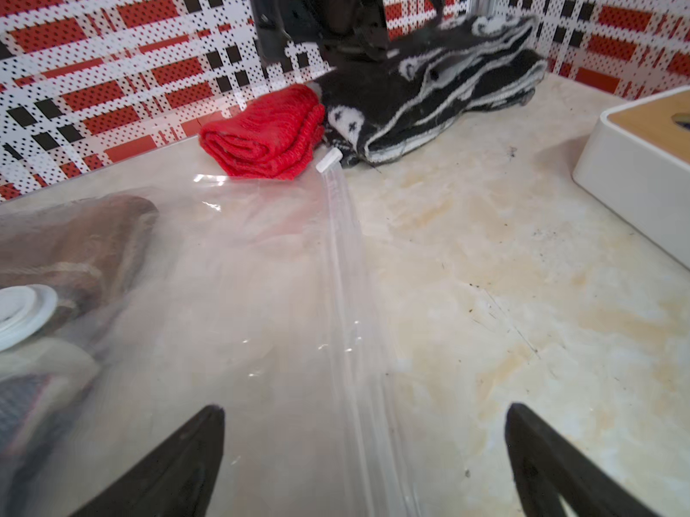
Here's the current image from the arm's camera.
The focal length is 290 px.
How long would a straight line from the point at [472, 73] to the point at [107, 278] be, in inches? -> 16.9 inches or so.
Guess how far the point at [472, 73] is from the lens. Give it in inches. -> Close to 13.7 inches.
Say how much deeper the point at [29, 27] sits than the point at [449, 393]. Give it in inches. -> It's 6.9 inches farther away.
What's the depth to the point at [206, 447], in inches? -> Maybe 3.5 inches.
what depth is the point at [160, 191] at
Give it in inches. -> The point at [160, 191] sits about 14.8 inches away.
